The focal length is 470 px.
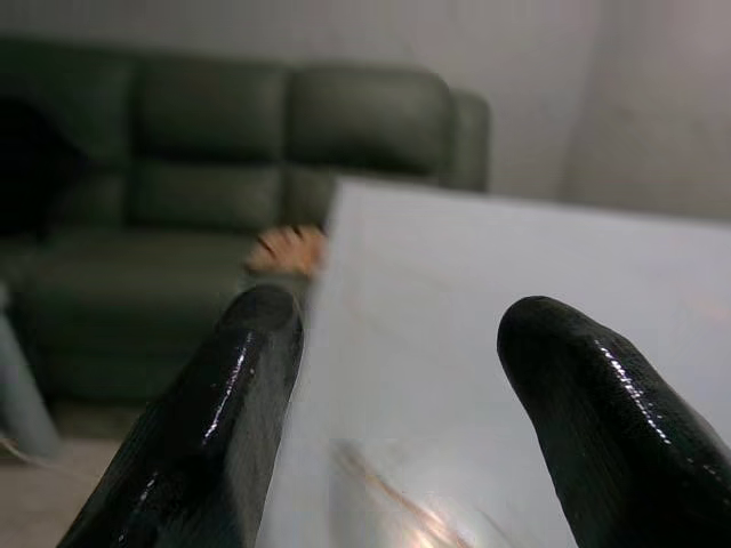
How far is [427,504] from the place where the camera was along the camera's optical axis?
0.218m

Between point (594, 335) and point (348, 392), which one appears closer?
point (594, 335)

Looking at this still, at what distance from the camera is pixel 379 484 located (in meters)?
0.225

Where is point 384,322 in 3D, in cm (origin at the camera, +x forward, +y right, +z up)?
(37.4, 1.1, -4.2)

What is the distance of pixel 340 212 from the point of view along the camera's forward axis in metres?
0.736

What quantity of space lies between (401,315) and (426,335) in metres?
0.032

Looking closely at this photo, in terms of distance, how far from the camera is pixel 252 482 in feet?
0.228

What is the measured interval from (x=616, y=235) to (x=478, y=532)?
0.775 metres

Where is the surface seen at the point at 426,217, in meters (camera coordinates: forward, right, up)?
(0.810, 0.097, 0.091)

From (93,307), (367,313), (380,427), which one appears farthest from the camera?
(93,307)

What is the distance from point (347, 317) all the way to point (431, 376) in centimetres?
9.2

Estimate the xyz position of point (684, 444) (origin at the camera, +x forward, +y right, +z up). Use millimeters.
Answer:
(58, 39, -22)

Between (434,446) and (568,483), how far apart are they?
18.3 cm

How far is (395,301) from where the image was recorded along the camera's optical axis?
16.17 inches

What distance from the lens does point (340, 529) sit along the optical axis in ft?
0.660

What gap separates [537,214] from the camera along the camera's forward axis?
893mm

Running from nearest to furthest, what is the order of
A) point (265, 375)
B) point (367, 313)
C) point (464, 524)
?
point (265, 375)
point (464, 524)
point (367, 313)

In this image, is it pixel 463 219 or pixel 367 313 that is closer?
pixel 367 313

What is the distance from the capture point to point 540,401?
3.43 inches

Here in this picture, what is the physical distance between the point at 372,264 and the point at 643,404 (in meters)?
0.423

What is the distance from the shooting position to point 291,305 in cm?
9.2

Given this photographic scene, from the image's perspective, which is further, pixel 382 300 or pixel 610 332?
pixel 382 300
